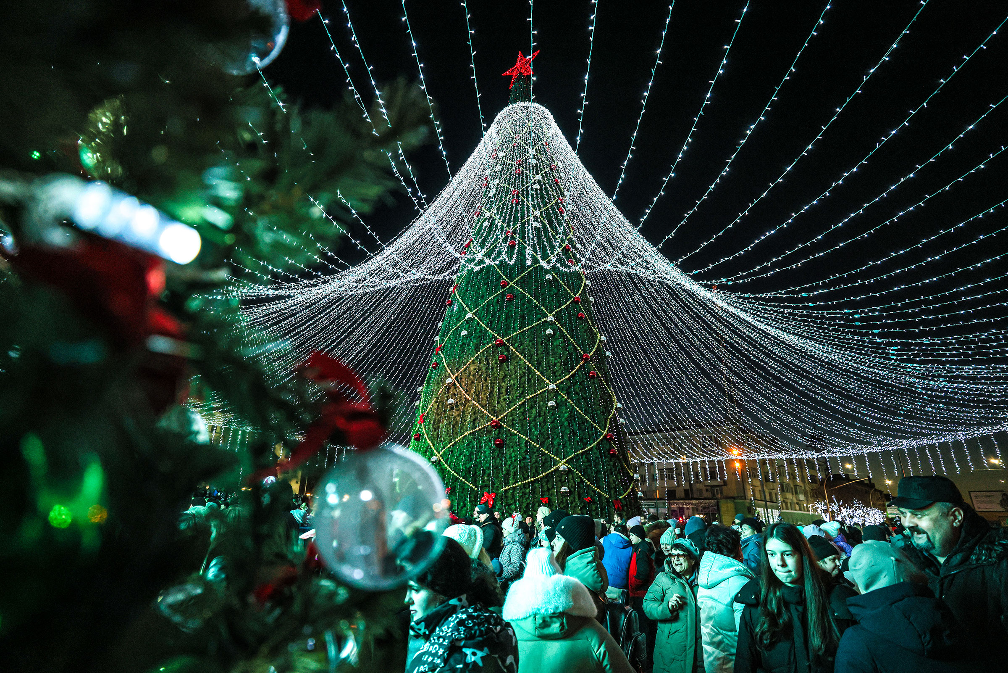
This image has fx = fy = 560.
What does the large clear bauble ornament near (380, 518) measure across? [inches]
about 4.0 inches
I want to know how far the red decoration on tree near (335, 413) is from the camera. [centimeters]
about 37.2 centimeters
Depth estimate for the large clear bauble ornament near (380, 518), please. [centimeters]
about 42.0 centimeters
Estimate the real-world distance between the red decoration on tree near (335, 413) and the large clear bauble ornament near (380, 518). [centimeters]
about 10.0 centimeters
